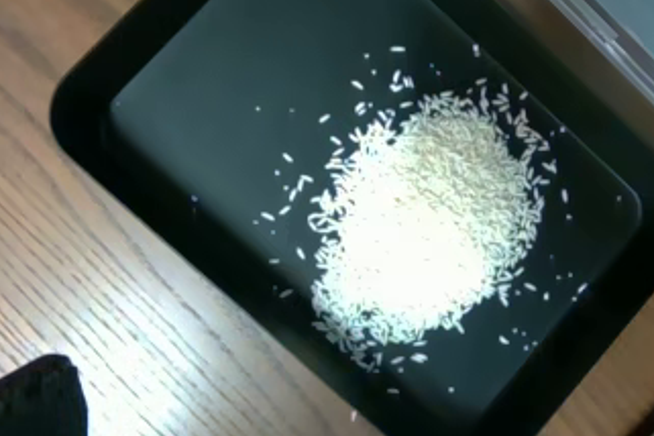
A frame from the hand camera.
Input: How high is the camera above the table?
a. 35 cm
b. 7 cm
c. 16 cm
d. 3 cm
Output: a
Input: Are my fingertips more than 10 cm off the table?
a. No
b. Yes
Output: b
